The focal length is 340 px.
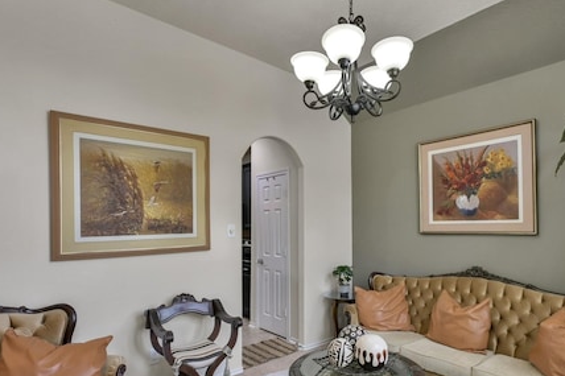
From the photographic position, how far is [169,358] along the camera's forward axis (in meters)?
2.51

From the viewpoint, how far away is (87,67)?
294 cm

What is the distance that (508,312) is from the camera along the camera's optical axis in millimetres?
2643

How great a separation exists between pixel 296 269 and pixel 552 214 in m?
2.69

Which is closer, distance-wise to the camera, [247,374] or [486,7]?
[486,7]

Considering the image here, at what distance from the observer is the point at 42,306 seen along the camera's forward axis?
2.55 meters

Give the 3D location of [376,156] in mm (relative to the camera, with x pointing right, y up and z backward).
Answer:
(1193, 376, -4244)

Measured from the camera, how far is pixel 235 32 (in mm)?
3372

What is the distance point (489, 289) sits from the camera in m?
2.87

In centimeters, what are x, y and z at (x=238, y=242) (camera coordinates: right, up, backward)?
(-43, -57, -355)

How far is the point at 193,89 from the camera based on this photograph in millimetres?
3428

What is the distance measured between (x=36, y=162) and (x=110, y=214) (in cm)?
57

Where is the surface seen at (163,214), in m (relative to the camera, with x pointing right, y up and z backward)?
(-1.02, -0.25, -3.12)

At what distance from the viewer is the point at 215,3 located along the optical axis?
2995 mm

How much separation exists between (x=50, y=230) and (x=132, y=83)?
1.32 m

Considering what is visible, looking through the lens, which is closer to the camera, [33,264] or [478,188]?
[33,264]

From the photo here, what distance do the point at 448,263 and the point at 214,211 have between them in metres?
2.45

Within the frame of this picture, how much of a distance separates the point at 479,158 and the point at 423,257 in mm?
1191

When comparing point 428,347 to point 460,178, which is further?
point 460,178

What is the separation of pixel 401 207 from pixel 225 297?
220cm

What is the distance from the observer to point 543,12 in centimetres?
254
